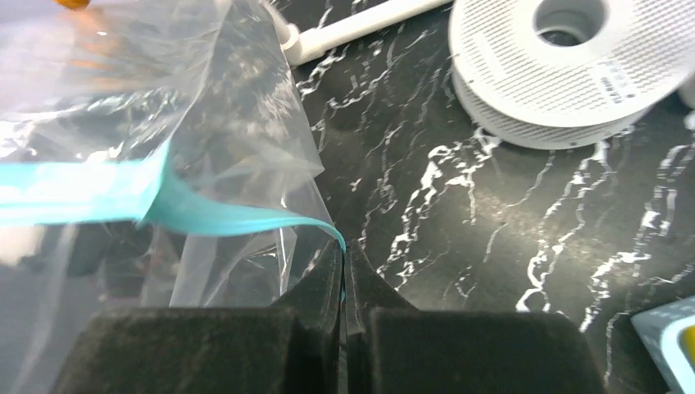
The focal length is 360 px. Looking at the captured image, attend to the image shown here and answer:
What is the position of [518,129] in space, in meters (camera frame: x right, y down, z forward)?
(0.173, -0.072, 0.359)

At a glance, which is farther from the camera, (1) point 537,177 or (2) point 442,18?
(2) point 442,18

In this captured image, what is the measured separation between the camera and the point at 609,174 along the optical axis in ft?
1.089

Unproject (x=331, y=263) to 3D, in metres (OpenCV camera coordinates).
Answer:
(-0.005, 0.020, 0.111)

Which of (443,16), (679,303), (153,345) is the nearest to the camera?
(153,345)

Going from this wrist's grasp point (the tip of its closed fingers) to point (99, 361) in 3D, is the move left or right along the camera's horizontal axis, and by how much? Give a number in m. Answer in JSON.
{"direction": "left", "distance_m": 0.020}

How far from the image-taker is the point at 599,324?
1.038 ft

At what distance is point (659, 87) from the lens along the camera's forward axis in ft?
0.895

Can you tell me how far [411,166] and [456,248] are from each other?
101 mm

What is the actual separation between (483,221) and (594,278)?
109 mm

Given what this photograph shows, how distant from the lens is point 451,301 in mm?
360

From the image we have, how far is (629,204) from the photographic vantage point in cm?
32.3

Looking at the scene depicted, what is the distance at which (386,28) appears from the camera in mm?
431

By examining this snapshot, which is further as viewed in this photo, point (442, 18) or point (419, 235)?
point (442, 18)

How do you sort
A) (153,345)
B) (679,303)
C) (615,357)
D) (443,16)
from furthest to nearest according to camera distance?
(443,16)
(615,357)
(679,303)
(153,345)

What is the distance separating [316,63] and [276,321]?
46.2 centimetres

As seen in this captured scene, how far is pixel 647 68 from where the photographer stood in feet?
0.911

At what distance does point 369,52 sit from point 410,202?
0.193m

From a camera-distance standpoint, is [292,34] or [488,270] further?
[292,34]

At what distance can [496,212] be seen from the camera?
1.178 feet

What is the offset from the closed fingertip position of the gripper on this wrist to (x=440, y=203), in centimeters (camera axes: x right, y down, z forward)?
(10.0, -1.6, 22.9)

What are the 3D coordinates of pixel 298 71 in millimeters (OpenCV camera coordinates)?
(-64, -169, 462)

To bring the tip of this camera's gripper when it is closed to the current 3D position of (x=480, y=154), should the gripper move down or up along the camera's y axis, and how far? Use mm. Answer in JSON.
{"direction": "up", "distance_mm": 67}

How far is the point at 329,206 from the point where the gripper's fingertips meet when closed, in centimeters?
27.1

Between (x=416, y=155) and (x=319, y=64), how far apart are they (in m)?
0.178

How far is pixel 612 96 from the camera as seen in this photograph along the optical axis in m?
0.282

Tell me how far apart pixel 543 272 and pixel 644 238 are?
89mm
